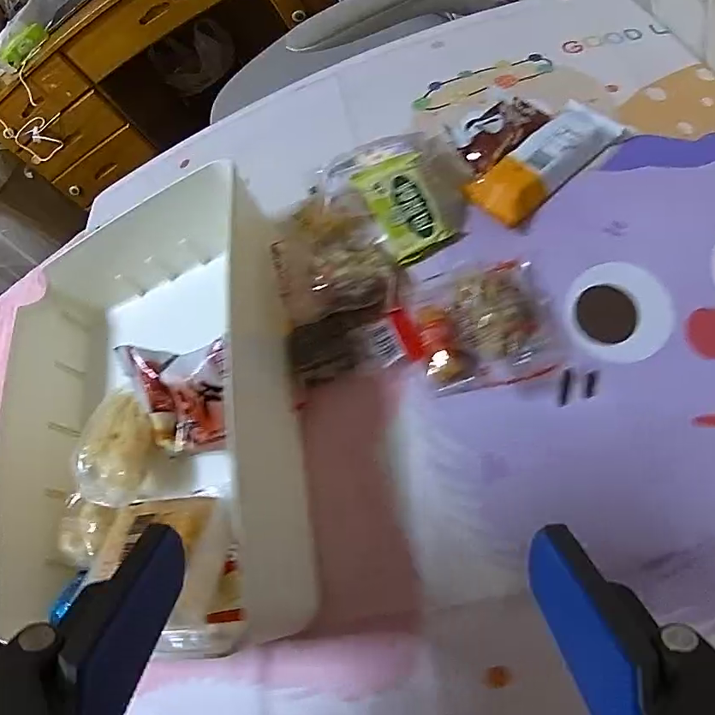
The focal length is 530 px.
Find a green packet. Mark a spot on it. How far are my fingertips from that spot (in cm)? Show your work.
Where the fingertips would meet: pixel (362, 532), depth ≈ 12.9 cm
Green packet: pixel (395, 191), depth ≈ 32.7 cm
Ahead = object depth - fingertip depth = 32.7 - 12.9 = 19.8 cm
Right of the fingertips ≈ 2.3 cm
Down from the fingertips ≈ -16.6 cm
Straight-line distance = sqrt(ahead^2 + right^2 + down^2) = sqrt(19.8^2 + 2.3^2 + (-16.6)^2) = 25.9 cm
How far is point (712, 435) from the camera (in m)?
0.24
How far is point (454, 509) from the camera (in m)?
0.28
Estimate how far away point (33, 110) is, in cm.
104.6
